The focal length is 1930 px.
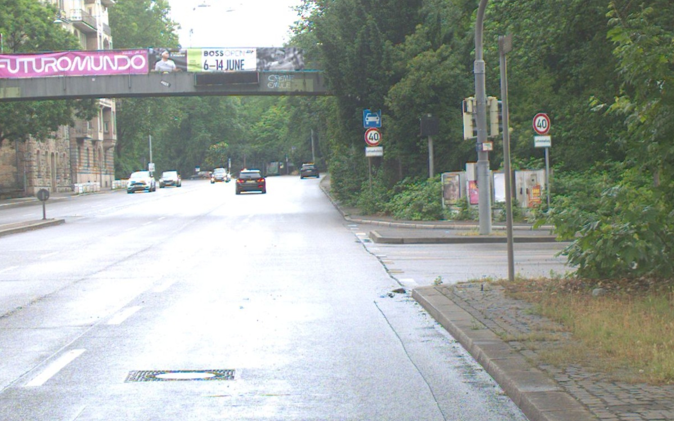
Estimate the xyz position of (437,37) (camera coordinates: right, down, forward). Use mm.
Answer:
(3253, -5541, 62133)

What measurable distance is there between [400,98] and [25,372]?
48.3 meters

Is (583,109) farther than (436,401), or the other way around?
(583,109)

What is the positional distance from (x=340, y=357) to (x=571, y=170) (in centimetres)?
3933

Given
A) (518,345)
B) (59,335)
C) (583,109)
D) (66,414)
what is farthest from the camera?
(583,109)

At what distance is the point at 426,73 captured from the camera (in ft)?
204

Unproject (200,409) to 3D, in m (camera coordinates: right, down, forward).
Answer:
(-0.90, 1.30, 12.70)

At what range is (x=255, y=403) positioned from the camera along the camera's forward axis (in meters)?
13.0

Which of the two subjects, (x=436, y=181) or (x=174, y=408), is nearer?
(x=174, y=408)

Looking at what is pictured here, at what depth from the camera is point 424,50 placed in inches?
2441

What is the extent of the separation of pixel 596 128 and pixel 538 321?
4247 cm

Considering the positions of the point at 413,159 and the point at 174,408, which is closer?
the point at 174,408

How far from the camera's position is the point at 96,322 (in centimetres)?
2015

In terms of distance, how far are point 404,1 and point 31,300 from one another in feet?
136

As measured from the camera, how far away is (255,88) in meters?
74.7

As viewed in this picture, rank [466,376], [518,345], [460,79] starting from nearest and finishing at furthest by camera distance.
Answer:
[466,376]
[518,345]
[460,79]

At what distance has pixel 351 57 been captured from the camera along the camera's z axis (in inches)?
2534

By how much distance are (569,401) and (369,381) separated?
8.13 ft

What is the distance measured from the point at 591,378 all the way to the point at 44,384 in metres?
4.15

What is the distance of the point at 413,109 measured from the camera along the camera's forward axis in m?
61.4

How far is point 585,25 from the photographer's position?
58.9 meters

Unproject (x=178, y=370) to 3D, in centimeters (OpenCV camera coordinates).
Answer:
(-123, 123, 1492)

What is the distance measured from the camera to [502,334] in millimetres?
16818
